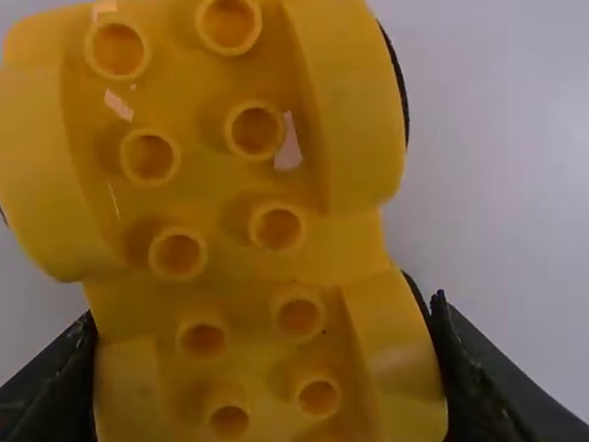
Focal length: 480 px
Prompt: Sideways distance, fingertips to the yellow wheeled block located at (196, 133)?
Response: 0.7 centimeters to the left.

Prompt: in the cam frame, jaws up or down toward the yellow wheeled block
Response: Up.

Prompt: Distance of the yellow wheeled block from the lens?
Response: 6.7 centimeters.

